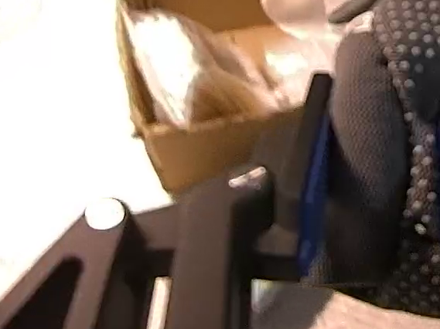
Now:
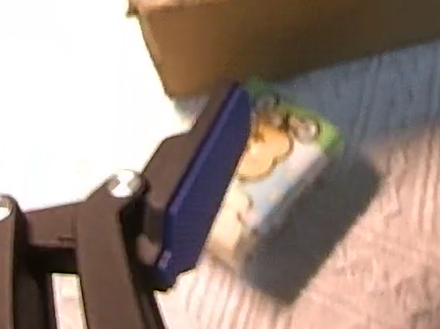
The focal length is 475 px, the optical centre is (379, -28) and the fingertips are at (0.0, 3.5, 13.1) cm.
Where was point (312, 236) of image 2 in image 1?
[297, 310]
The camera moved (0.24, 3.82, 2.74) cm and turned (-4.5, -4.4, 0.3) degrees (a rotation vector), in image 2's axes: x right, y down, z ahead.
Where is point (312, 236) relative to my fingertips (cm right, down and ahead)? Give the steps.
Same point in image 1: (297, 310)
Lens distortion: too large to triangulate
Depth ≈ 15.4 cm
Right of the camera ≈ -2.4 cm
Down from the camera ≈ 9.7 cm
Offset = (right, down, depth) − fingertips = (-2.4, 9.7, 15.4) − (0.0, 3.5, 13.1) = (-2.4, 6.2, 2.3) cm
Would the fingertips close on that exact spot? no
